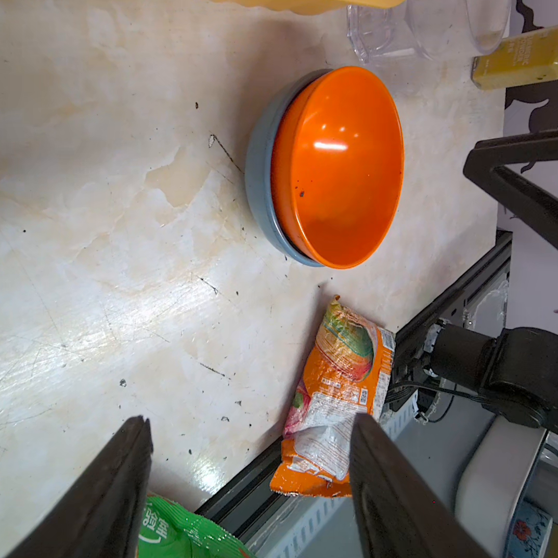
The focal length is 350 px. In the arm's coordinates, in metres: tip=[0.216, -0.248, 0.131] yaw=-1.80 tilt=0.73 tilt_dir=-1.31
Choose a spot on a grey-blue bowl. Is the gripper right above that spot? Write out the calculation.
Grey-blue bowl: at (263, 134)
Where the gripper would land: (101, 313)
Error right in the picture ~ 0.084 m
Error up in the picture ~ 0.090 m
Picture right, in the arm's axes = (cos(yaw), sin(yaw)) = (cos(-1.80), sin(-1.80)) = (-0.227, -0.974)
Picture up, in the arm's axes = (-sin(yaw), cos(yaw)) = (0.974, -0.227)
Move = error right * picture right + error up * picture up = 0.084 * (-0.227, -0.974) + 0.090 * (0.974, -0.227) = (0.069, -0.102) m
Goal = tip + move = (0.216, -0.248) + (0.069, -0.102) = (0.285, -0.350) m
Length of the move = sqrt(0.069**2 + (-0.102)**2) = 0.123 m
Lined up (within 0.02 m)? 0.123 >= 0.02, so no
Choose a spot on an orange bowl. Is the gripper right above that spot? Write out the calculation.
Orange bowl: at (339, 139)
Where the gripper would land: (101, 313)
Error right in the picture ~ 0.163 m
Error up in the picture ~ 0.093 m
Picture right, in the arm's axes = (cos(yaw), sin(yaw)) = (cos(-1.80), sin(-1.80)) = (-0.227, -0.974)
Picture up, in the arm's axes = (-sin(yaw), cos(yaw)) = (0.974, -0.227)
Move = error right * picture right + error up * picture up = 0.163 * (-0.227, -0.974) + 0.093 * (0.974, -0.227) = (0.054, -0.180) m
Goal = tip + move = (0.216, -0.248) + (0.054, -0.180) = (0.270, -0.428) m
Length of the move = sqrt(0.054**2 + (-0.180)**2) = 0.188 m
Lined up (within 0.02 m)? 0.188 >= 0.02, so no
